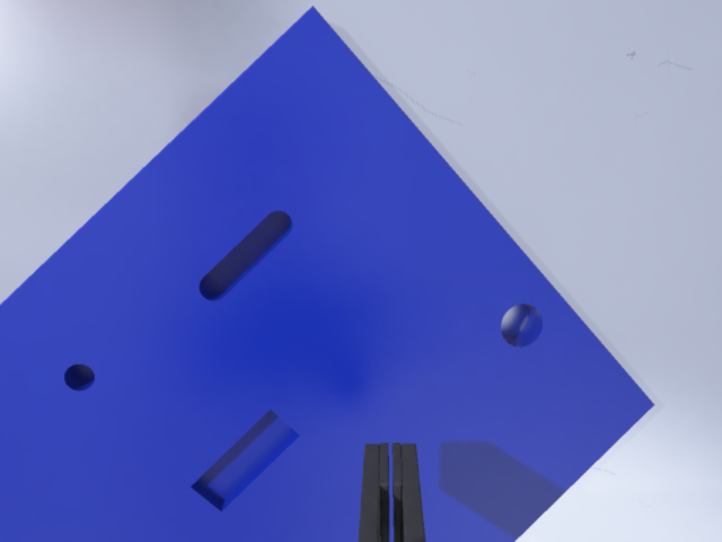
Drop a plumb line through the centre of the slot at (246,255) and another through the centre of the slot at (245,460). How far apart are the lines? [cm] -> 5.5
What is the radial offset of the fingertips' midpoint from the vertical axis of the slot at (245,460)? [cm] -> 3.5
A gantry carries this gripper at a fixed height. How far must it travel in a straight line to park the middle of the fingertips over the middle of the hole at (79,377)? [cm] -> 7.5
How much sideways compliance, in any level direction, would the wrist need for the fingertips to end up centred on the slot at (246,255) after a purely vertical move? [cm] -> 5.6
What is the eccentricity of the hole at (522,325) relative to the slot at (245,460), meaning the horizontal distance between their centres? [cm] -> 8.3
